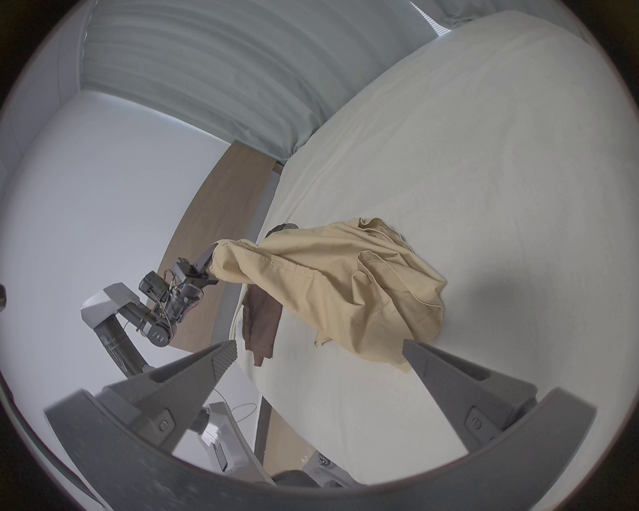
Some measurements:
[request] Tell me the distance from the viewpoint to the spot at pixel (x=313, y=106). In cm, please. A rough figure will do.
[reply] 91 centimeters.
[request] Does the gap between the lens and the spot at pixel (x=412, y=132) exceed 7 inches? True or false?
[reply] True.
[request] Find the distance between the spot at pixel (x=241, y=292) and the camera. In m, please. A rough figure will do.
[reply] 0.89 meters.
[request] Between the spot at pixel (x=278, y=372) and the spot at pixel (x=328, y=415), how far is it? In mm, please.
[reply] 205 millimeters.
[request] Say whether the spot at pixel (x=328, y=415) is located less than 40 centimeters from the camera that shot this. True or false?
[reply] True.
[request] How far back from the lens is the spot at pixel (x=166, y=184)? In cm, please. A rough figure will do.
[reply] 86 centimeters.
